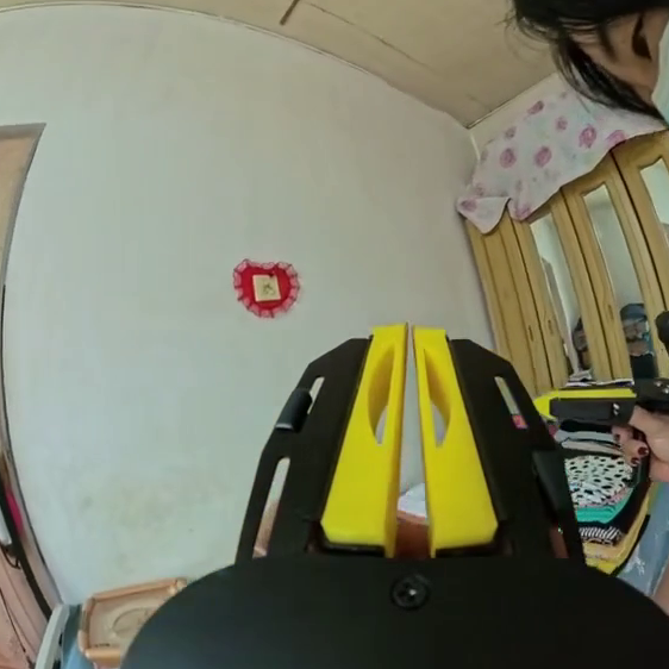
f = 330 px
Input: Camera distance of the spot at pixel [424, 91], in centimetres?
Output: 264.1 centimetres.
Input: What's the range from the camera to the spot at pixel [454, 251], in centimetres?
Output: 253.9 centimetres.
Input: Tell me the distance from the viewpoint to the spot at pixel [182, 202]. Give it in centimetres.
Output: 154.7 centimetres.
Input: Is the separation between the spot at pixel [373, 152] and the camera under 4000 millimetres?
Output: Yes.
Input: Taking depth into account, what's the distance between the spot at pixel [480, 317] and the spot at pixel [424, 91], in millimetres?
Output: 2249 millimetres.
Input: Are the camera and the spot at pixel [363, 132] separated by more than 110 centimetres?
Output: Yes.
